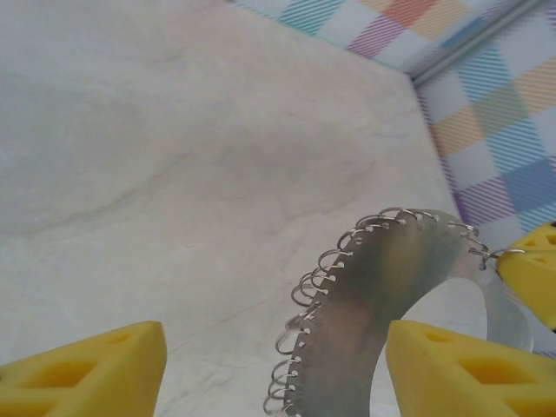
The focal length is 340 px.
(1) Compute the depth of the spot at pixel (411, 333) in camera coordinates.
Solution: 8.0 cm
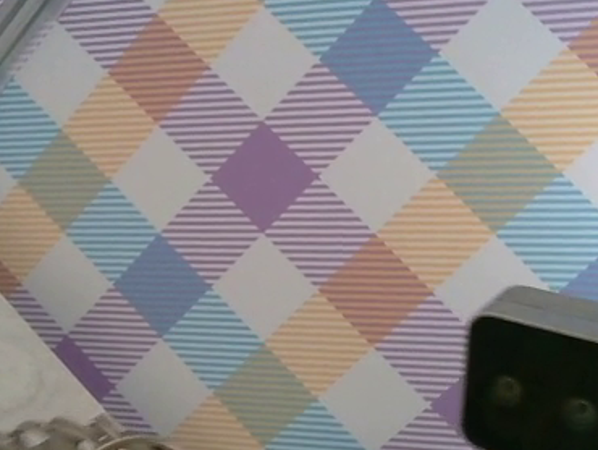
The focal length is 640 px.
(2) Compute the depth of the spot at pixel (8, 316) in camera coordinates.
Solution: 67.0 cm
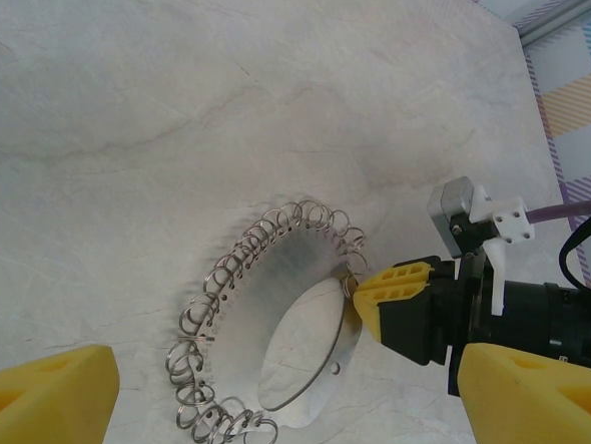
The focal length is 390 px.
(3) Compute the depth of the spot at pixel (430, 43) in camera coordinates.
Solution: 51.8 cm
